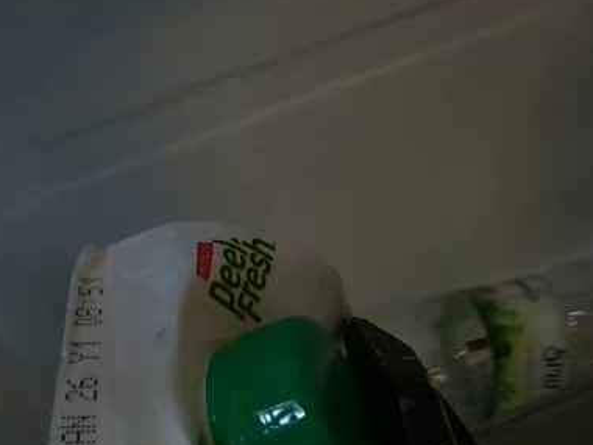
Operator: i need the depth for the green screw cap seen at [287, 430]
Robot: Somewhere near 0.066 metres.
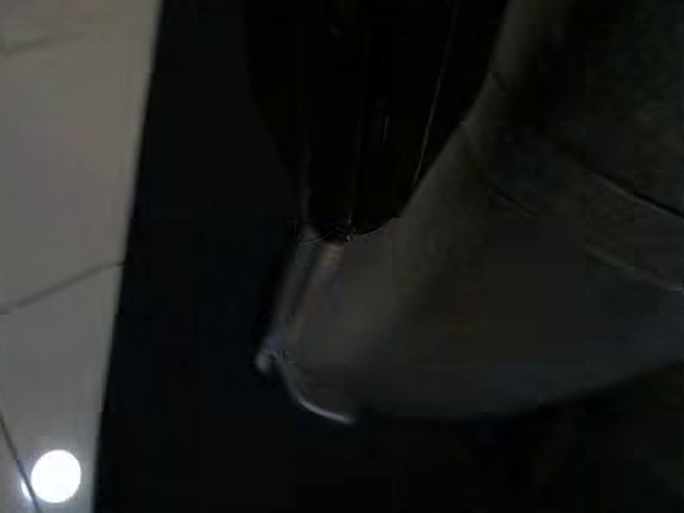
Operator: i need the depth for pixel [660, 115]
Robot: Somewhere near 0.088 metres.
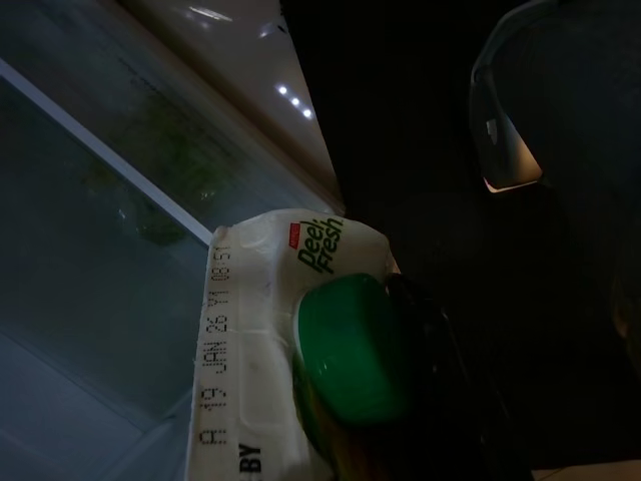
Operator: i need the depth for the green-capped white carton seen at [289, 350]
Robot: Somewhere near 0.071 metres.
